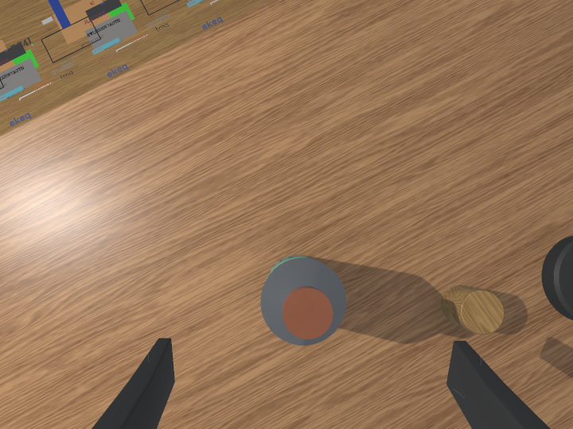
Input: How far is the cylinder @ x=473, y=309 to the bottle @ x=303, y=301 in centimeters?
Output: ~19.5cm
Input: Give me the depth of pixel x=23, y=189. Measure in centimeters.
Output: ~38.2cm
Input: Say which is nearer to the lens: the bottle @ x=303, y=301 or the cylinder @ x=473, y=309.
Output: the bottle
